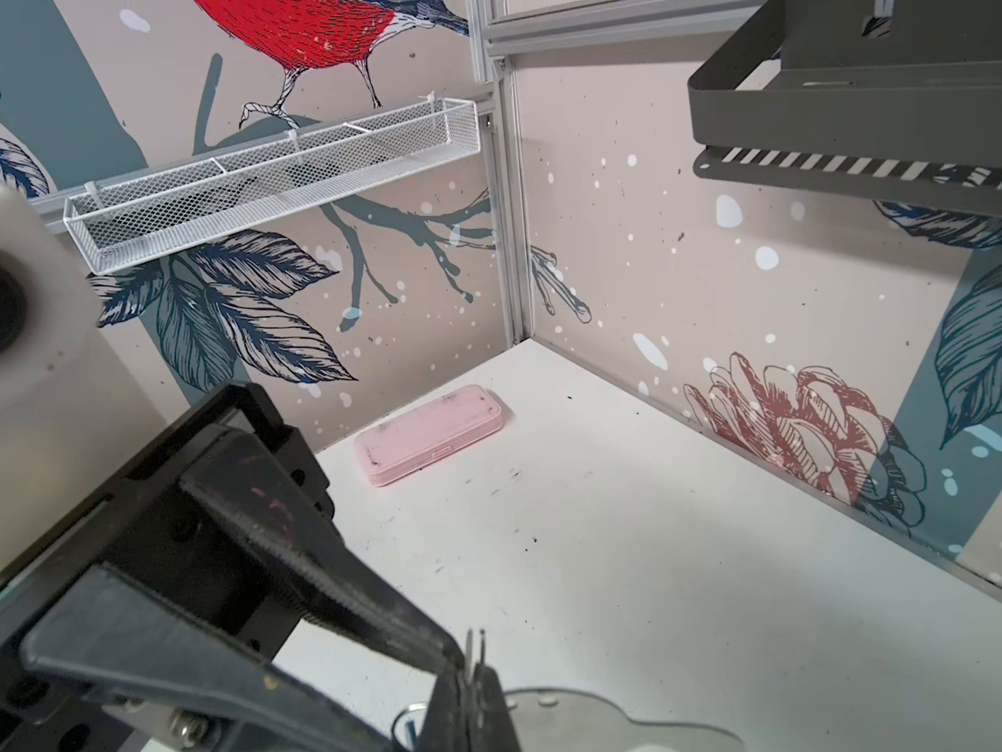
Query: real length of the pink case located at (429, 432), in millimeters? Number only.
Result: 203
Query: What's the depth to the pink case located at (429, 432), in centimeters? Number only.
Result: 65.8
